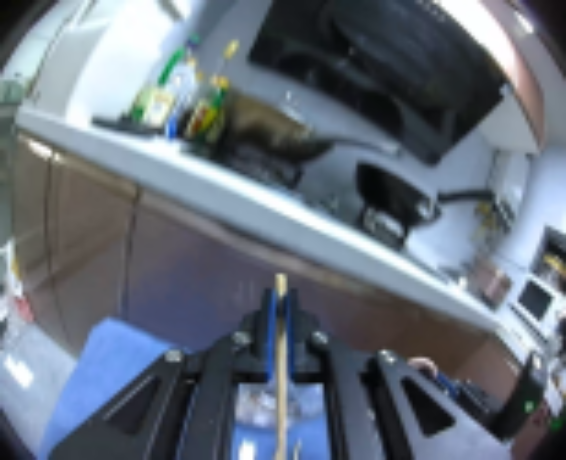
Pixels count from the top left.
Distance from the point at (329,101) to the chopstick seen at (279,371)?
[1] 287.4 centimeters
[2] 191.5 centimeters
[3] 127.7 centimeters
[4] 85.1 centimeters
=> 4
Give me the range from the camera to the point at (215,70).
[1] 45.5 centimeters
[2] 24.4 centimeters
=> 1
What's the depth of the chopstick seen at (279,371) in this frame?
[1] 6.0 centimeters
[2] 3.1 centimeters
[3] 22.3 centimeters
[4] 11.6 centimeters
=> 4
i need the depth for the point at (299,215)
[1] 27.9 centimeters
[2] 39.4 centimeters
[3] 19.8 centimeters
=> 1
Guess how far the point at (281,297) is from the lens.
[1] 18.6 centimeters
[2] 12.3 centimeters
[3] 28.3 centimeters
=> 2
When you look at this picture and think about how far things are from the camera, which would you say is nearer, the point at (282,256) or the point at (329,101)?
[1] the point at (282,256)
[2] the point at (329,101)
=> 1
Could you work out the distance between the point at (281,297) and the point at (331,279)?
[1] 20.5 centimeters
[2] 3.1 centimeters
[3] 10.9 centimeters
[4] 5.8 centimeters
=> 1
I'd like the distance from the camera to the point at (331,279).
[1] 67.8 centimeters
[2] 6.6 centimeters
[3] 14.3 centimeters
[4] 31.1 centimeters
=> 4
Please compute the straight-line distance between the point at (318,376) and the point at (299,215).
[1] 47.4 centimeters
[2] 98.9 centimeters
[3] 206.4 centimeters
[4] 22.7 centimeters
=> 4
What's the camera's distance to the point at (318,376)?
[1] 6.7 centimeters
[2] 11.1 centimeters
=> 1
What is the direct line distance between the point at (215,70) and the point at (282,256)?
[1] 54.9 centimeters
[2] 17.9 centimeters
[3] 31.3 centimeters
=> 1
